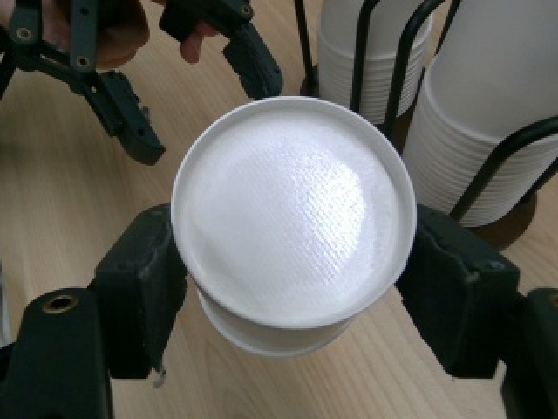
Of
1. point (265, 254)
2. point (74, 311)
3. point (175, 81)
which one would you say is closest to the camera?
point (74, 311)

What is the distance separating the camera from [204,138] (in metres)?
0.090

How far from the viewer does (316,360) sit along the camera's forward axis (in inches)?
9.17

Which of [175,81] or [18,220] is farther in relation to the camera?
[175,81]

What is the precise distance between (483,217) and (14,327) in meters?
0.331

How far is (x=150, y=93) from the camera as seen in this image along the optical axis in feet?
1.192

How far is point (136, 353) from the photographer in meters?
0.070

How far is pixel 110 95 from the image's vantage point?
15.4cm

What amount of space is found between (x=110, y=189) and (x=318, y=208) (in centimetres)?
27.2

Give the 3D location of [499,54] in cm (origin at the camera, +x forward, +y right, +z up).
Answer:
(15.1, 8.5, 6.0)

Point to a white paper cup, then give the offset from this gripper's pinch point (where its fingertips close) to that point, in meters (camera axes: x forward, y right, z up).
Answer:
(293, 213), offset (-0.024, 0.001, 0.005)

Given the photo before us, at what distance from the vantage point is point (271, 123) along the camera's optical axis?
94 mm

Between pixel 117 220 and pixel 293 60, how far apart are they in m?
0.217

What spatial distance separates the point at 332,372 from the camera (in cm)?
22.9

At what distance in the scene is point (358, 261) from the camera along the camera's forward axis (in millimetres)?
85

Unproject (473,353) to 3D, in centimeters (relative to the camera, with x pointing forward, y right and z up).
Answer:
(7.6, 3.8, -2.8)

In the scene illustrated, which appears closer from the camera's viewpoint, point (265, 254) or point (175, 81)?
point (265, 254)

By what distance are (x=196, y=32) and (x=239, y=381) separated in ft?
0.699
